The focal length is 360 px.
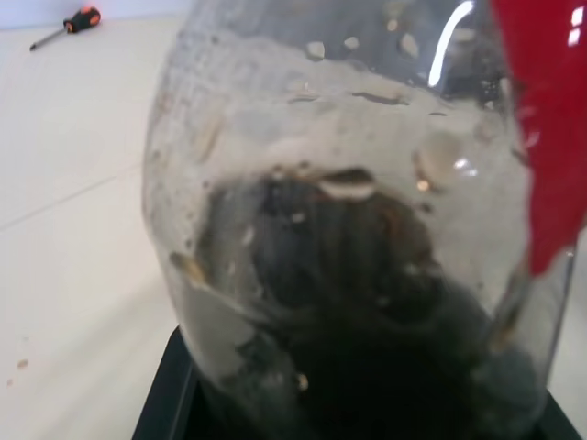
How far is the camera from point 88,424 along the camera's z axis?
160 mm

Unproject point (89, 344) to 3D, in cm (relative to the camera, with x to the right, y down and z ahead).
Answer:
(-10.7, 6.4, 18.9)

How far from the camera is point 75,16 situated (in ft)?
1.79

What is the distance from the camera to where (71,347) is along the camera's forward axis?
0.18 m

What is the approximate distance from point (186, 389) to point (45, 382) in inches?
5.99

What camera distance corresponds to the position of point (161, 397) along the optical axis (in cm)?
6.3

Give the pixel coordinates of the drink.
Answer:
(367, 348)

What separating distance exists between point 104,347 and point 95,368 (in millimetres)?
12

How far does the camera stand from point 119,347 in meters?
0.19

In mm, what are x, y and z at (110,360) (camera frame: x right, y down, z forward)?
(-94, 71, 184)

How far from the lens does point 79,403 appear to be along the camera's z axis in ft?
0.54

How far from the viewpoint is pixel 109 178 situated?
0.29 metres

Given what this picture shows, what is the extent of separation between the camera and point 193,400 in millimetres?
64
